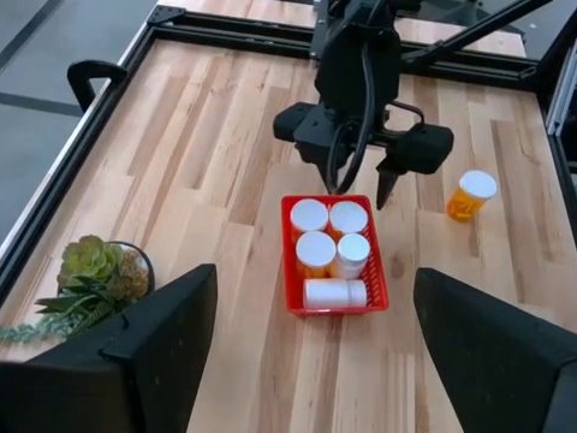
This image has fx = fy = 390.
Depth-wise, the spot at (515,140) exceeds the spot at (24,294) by 7.5 inches.
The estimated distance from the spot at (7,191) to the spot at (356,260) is 66.1 inches.
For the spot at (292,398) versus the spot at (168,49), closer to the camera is the spot at (292,398).
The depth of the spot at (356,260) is 17.2 inches.
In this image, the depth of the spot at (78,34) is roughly 85.4 inches.
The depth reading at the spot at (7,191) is 61.9 inches.
